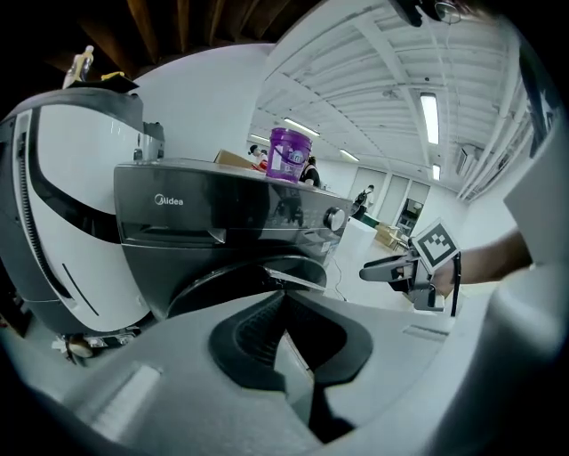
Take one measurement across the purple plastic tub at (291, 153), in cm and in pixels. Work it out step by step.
Physical size ≈ 14.5 cm
Edges: (268, 150), (307, 159)
Apparent size = √((307 - 268)² + (159 - 150)²) = 40 px
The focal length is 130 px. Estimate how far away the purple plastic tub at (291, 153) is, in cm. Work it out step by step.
Distance from the camera = focal length · physical size / apparent size = 130 · 14.5 / 40 = 47.1 cm
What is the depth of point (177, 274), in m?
0.213
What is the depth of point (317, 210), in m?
0.325
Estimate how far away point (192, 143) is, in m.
1.112
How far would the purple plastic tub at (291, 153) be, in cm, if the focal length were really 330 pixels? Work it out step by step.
Distance from the camera = focal length · physical size / apparent size = 330 · 14.5 / 40 = 119.6 cm
